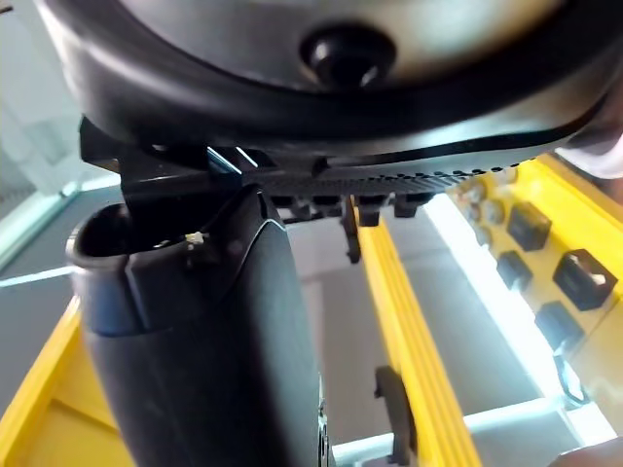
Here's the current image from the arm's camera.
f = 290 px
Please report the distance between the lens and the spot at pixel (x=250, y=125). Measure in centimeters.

5.9 cm.

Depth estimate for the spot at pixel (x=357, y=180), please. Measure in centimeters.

9.1 cm.

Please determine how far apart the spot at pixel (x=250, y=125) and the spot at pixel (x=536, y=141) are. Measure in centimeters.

6.7 cm.

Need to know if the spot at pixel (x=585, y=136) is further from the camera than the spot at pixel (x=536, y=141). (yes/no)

Yes.

